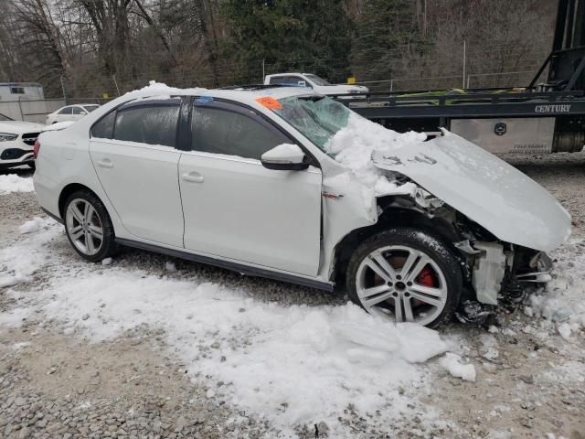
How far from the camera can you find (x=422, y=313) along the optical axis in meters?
3.24

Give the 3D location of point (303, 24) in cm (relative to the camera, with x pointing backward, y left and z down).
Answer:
(-2198, -50, -926)

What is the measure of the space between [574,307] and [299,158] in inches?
88.1

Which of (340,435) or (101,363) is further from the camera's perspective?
(101,363)

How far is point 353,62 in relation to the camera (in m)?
23.1

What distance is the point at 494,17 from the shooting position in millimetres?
19906

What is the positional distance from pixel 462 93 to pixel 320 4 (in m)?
17.3

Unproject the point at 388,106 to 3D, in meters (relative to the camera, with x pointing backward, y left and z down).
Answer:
(-7.96, -1.64, -1.94)

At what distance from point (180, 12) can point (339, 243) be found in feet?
97.0

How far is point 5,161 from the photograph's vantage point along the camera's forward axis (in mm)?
8914

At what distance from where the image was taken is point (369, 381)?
8.95 feet

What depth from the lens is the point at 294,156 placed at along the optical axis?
320cm

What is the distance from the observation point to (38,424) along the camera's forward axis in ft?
8.29

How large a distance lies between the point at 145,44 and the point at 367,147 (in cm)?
3118

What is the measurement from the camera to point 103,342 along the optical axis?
327cm

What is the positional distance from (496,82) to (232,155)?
650 inches

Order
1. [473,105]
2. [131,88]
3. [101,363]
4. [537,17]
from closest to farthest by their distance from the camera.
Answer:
1. [101,363]
2. [473,105]
3. [537,17]
4. [131,88]

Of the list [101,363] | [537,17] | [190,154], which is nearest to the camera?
[101,363]

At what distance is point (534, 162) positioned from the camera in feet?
29.4

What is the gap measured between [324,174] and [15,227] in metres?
4.69

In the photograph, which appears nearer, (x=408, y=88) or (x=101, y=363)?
(x=101, y=363)

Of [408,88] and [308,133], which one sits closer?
[308,133]

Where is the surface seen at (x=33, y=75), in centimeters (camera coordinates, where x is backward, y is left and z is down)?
(-3831, 2143, -1191)
